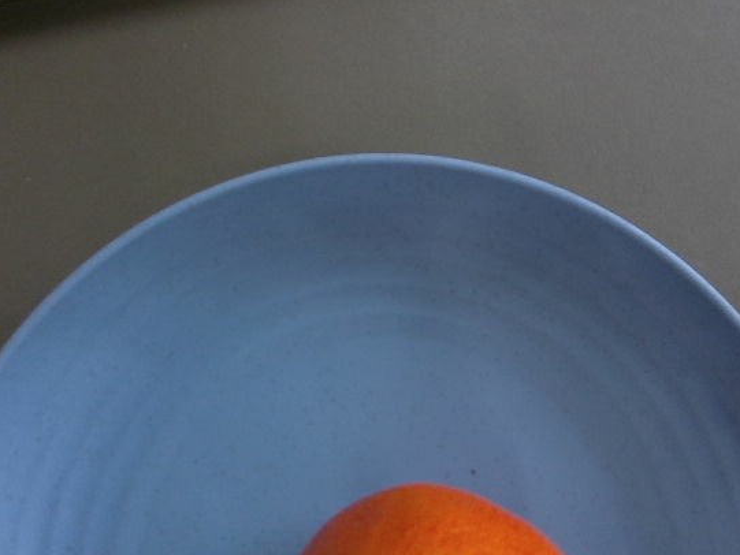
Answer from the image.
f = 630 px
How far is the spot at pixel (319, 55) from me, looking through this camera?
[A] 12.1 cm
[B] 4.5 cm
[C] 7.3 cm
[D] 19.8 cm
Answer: D
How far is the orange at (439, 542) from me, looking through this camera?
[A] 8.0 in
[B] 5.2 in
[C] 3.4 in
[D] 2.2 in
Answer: B
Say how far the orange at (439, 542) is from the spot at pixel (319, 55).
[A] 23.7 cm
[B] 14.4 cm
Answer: B
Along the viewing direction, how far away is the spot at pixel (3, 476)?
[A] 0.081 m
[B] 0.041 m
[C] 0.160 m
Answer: C
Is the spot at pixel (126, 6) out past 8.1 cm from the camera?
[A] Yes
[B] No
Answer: A
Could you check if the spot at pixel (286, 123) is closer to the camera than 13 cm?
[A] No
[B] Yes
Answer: A
